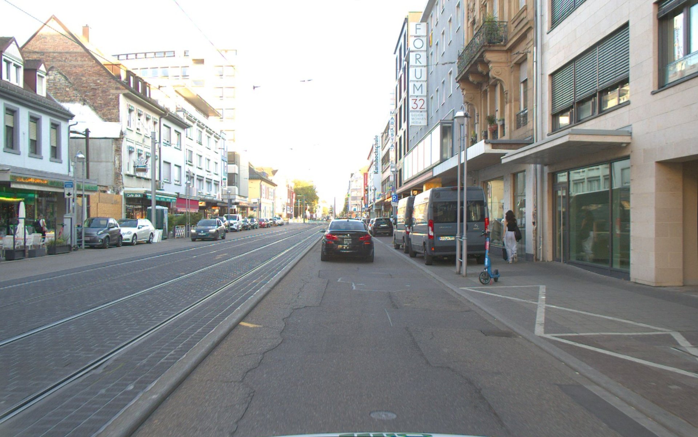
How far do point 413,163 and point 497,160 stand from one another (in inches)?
1006

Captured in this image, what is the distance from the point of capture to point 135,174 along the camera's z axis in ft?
152

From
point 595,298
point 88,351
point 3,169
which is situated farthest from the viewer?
point 3,169

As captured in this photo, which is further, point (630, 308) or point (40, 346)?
point (630, 308)

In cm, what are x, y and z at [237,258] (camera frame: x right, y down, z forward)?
(-434, 153, 2184)

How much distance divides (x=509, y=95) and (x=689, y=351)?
691 inches

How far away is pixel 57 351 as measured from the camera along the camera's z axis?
21.2ft

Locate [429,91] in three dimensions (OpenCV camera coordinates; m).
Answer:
(5.68, -8.99, 44.92)

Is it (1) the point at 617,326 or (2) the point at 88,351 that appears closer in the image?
(2) the point at 88,351

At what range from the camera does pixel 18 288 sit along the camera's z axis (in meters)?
12.5

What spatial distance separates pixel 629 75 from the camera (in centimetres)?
1408

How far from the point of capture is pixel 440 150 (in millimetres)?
34875

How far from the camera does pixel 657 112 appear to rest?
12723 mm

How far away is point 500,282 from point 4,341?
1083cm

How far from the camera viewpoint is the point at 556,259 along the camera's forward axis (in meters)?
19.1

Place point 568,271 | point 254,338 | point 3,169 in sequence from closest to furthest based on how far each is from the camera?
point 254,338 → point 568,271 → point 3,169

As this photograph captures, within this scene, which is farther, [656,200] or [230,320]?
[656,200]

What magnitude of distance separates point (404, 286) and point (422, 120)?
3255 cm

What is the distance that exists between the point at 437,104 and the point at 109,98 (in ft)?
79.7

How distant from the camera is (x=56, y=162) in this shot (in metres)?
33.5

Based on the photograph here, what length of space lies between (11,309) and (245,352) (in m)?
5.31

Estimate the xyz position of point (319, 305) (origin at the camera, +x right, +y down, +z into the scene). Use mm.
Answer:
(-629, 1538, 10445)

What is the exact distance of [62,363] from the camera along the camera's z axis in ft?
19.4
